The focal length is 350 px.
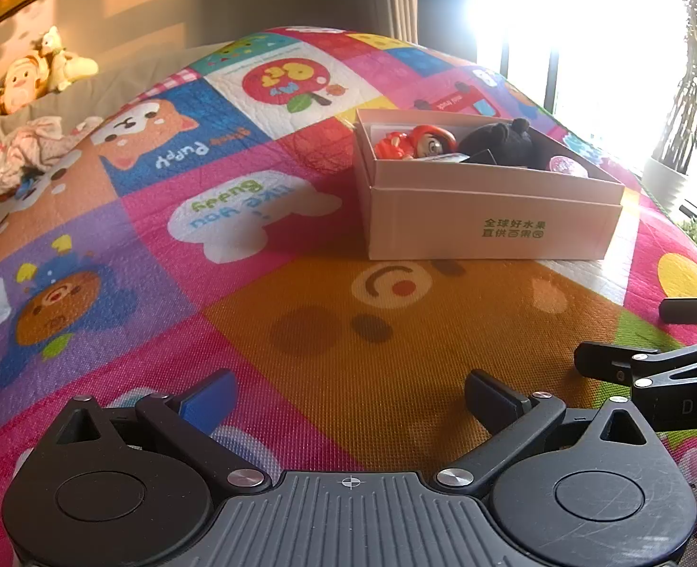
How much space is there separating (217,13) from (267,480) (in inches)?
58.91

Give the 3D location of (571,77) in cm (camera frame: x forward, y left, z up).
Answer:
(208.8, -179.8, 167.4)

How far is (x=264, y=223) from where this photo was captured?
279mm

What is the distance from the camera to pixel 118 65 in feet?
3.23

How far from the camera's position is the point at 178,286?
0.700 feet

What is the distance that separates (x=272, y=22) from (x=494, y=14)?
2747 millimetres

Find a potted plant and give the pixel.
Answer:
(672, 165)

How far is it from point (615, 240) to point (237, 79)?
520 mm

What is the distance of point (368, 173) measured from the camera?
21.9 cm

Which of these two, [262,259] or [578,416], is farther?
[262,259]

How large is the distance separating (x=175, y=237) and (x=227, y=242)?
5.3cm

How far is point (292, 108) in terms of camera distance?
1.401 ft

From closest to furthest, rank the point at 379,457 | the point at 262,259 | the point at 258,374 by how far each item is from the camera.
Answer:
1. the point at 379,457
2. the point at 258,374
3. the point at 262,259

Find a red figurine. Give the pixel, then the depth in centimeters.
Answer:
(417, 143), 31.3 centimeters

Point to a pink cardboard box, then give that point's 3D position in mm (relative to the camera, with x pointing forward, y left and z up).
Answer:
(492, 220), at (214, -93, 41)

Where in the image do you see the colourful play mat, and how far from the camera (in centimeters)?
[207,240], 25.9 centimeters

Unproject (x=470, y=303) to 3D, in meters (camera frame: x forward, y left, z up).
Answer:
(0.199, -0.071, -0.012)

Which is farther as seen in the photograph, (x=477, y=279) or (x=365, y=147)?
(x=365, y=147)

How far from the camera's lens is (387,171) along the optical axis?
0.20 m

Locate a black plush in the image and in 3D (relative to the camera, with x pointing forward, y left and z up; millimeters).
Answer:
[504,143], at (288, -144, 130)

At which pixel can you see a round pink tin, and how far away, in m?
[567, 165], 0.233 m

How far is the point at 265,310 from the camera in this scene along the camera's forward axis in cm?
19.6

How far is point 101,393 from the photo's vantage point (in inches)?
5.58
